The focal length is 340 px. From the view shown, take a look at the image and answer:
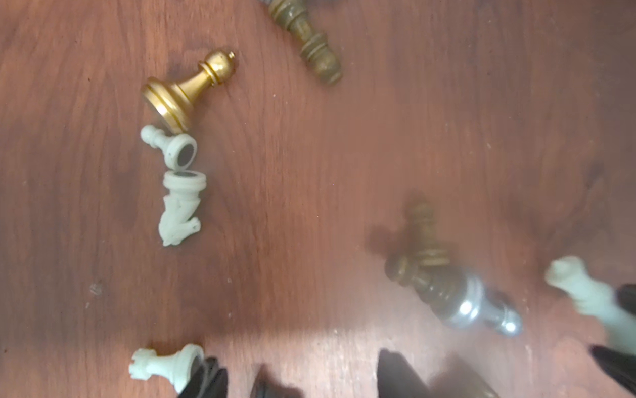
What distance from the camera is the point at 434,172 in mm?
163

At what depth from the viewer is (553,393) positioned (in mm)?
169

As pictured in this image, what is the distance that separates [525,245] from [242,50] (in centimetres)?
16.0

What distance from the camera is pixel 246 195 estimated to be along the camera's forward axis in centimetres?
15.9

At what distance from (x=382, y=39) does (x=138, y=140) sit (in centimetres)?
12.5

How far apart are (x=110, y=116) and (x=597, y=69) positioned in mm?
235

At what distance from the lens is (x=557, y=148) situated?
0.541ft

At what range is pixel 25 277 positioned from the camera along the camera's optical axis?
0.509 feet

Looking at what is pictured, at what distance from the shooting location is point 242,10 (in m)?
0.156

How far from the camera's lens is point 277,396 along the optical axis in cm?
15.7

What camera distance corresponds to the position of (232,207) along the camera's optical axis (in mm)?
159

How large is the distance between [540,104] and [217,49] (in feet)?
0.514

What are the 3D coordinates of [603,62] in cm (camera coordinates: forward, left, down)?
(16.4, -13.8, -6.3)

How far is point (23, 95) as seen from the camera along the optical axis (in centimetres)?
15.2

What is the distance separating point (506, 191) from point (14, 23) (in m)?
0.246

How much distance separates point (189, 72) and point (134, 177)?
0.173 feet

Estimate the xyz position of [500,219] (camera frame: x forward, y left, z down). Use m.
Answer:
(0.165, -0.086, 0.008)

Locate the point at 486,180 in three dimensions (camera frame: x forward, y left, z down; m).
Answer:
(0.164, -0.080, -0.009)
